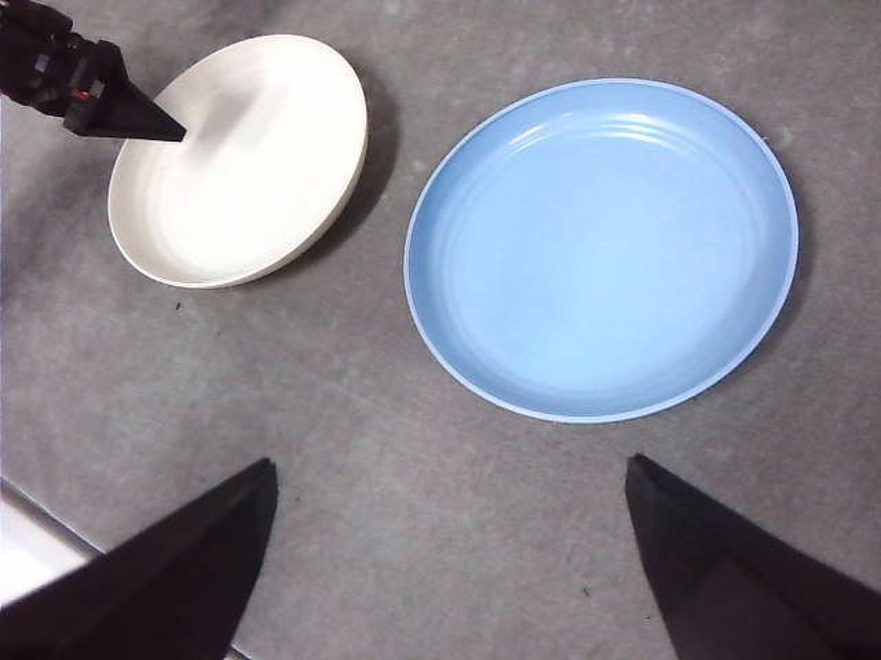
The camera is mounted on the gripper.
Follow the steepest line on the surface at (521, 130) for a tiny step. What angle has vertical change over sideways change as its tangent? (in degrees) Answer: 42
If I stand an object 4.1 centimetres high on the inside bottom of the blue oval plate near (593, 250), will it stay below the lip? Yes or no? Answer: no
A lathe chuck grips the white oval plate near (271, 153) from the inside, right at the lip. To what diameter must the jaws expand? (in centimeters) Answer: 18.6
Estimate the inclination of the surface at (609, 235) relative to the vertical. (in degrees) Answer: 88
